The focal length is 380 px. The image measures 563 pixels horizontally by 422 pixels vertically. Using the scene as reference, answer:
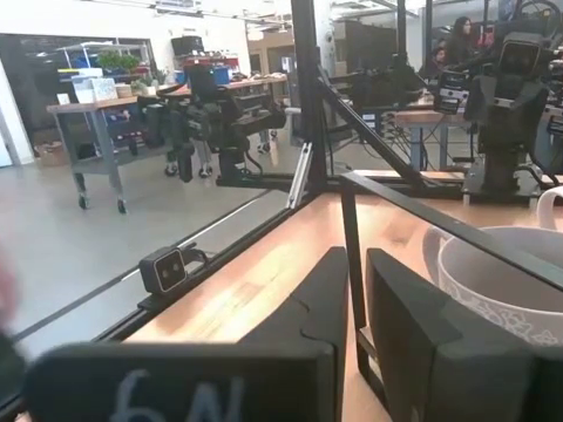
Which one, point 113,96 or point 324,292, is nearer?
point 324,292

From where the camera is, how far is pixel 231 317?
44.4 cm

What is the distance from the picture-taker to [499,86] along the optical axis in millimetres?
492

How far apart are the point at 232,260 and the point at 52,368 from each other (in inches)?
21.78

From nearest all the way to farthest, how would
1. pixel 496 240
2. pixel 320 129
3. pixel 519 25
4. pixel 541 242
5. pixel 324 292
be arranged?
pixel 324 292 < pixel 496 240 < pixel 541 242 < pixel 519 25 < pixel 320 129

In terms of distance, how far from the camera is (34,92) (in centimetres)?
484.1

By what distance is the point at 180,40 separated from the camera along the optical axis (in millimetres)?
5179

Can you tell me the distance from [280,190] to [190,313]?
1.650 ft

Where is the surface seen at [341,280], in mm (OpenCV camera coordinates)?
(14, 16, 85)

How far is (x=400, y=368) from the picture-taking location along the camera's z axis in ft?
0.23

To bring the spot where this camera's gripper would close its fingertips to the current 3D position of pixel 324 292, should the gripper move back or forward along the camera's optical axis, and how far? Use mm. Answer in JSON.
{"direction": "back", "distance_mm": 28}

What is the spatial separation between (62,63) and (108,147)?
1845 millimetres

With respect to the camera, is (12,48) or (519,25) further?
(12,48)

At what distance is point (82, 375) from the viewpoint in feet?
0.12

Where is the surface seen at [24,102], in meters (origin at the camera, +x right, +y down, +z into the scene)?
(-3.057, -1.296, 4.841)

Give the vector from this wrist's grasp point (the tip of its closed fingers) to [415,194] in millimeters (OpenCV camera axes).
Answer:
(245, -52, 626)

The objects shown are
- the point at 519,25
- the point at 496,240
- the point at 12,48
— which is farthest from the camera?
the point at 12,48

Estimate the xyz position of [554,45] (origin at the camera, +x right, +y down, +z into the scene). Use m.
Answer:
(0.387, -0.236, 0.506)

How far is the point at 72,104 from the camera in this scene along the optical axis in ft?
12.51

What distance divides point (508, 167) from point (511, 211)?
83 mm

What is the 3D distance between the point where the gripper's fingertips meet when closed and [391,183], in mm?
697

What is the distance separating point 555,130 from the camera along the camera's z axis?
0.47 metres

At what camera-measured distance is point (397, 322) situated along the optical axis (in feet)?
0.24

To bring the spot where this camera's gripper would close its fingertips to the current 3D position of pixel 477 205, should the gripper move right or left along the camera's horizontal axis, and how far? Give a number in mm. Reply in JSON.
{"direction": "right", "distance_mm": 332}

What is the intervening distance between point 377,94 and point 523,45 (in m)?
1.72

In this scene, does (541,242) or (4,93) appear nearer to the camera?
(541,242)
